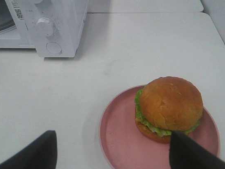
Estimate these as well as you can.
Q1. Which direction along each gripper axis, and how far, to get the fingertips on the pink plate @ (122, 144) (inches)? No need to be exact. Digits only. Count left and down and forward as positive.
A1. [-1, 6, 8]

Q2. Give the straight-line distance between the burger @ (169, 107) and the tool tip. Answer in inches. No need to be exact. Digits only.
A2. 8

